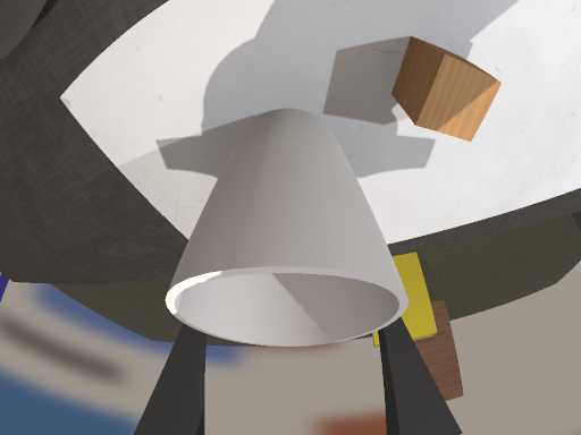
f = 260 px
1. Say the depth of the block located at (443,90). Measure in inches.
3
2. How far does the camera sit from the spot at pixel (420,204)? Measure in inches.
7
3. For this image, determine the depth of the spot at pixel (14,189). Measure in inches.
6
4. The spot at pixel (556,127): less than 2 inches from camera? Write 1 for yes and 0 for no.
0
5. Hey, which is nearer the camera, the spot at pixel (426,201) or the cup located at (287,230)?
cup located at (287,230)
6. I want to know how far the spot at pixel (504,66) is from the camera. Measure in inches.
4
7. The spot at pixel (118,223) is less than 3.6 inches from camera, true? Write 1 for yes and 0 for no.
0
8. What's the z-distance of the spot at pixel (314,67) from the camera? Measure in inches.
4
